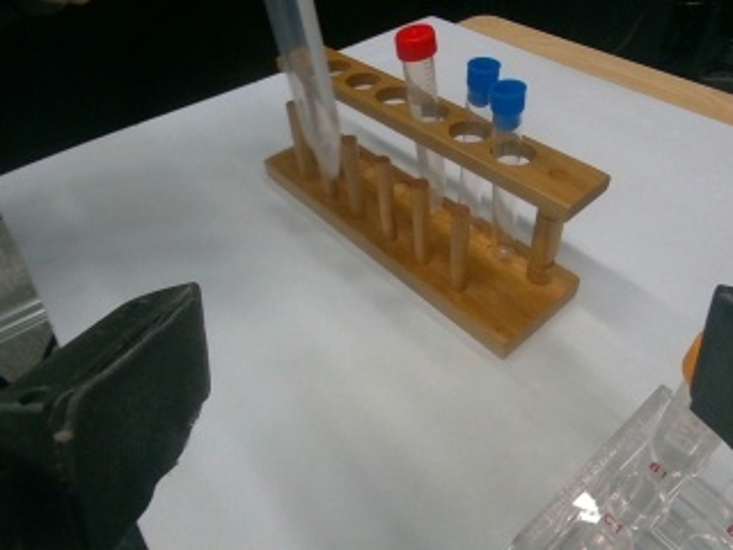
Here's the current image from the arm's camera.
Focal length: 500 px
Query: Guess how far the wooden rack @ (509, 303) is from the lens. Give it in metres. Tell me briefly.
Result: Looking through the camera, the wooden rack @ (509, 303) is about 0.272 metres away.
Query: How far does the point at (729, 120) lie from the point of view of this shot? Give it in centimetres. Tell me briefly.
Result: The distance between the lens and the point at (729, 120) is 43.9 centimetres.
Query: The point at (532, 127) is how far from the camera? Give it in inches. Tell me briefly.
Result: From the lens, the point at (532, 127) is about 16.6 inches away.
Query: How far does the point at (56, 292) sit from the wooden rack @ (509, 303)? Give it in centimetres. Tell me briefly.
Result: distance from the wooden rack @ (509, 303) to the point at (56, 292) is roughly 28.6 centimetres
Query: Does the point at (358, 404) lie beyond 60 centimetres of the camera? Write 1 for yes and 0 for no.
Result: 0
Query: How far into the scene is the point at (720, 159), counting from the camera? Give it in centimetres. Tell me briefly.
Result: From where the picture was taken, the point at (720, 159) is about 36.8 centimetres away.
